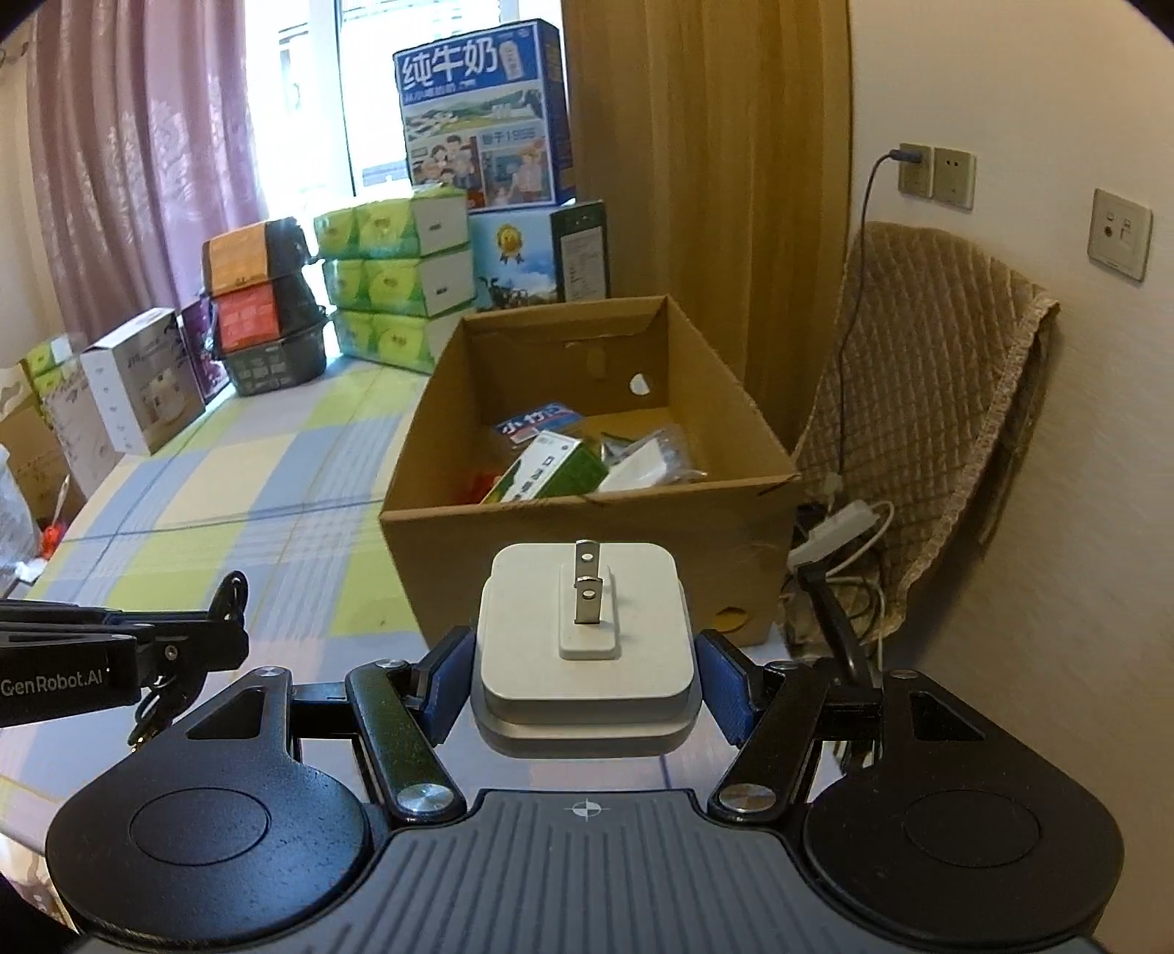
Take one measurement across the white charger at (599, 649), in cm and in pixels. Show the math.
True size ≈ 5.1 cm
Endpoints: (477, 649), (693, 649)
Size in the image = 693 - 477 = 216 px
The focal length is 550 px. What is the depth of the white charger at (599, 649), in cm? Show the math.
Distance from the camera = focal length * true size / size in the image = 550 * 5.1 / 216 = 13.0 cm
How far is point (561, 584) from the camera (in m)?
0.139
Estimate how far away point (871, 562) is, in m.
0.780
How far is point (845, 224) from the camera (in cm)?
83.9
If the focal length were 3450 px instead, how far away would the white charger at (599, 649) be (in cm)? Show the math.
Distance from the camera = focal length * true size / size in the image = 3450 * 5.1 / 216 = 81.5 cm
